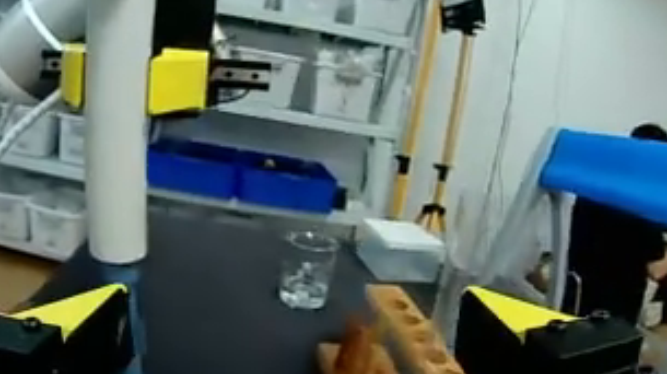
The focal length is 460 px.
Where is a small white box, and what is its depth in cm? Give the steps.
Position in the image: (383, 3)
Endpoints: (354, 2), (413, 11)
Size in pixels = sqrt((413 - 354)^2 + (11 - 2)^2) = 60 px
Actual size ≈ 27.4 cm
Depth = focal length * actual size / size in pixels = 460 * 27.4 / 60 = 210.1 cm
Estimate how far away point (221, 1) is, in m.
2.002
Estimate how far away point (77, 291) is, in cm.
44.4
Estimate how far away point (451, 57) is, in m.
2.597
